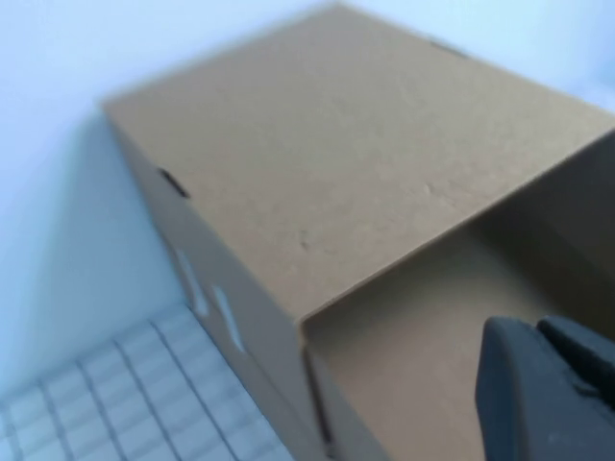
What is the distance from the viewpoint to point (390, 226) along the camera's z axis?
1.172ft

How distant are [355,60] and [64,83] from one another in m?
0.253

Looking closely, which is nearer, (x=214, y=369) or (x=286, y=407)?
(x=286, y=407)

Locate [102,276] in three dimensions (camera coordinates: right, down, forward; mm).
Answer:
(-219, 42, 643)

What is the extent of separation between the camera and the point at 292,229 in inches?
14.54

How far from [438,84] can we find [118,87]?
0.936 feet

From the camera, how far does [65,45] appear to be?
49.2 centimetres

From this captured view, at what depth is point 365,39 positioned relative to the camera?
54.1 cm

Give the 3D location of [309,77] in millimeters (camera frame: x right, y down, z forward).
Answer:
(8, -141, 508)

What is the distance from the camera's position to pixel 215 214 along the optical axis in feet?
1.287

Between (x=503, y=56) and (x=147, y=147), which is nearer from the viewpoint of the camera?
(x=147, y=147)

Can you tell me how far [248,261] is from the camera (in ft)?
1.170

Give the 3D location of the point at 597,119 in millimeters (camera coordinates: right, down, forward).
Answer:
(203, -82, 403)

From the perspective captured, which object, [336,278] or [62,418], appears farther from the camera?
[62,418]

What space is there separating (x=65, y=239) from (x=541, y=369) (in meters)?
0.575

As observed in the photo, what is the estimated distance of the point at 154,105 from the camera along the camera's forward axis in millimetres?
516

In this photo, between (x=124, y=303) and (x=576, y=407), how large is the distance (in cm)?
64.9

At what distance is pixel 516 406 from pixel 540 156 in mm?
332

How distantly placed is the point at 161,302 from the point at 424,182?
1.399 feet

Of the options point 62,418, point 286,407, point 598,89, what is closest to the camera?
point 286,407

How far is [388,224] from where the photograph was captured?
1.175 ft

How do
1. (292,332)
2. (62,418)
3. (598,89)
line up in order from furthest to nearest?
1. (598,89)
2. (62,418)
3. (292,332)

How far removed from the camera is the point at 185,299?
27.89 inches
